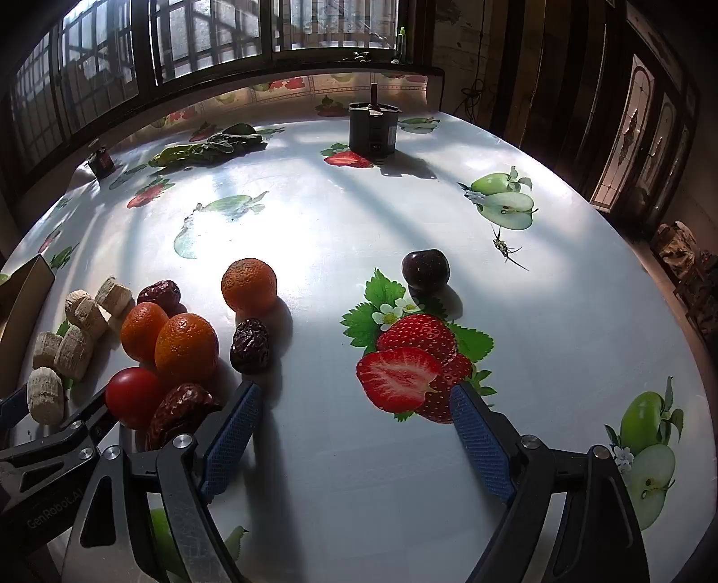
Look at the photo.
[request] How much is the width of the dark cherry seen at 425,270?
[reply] 2.6 cm
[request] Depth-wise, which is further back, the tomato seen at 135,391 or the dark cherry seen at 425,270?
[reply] The dark cherry
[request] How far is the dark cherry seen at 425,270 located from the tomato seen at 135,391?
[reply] 16.0 cm
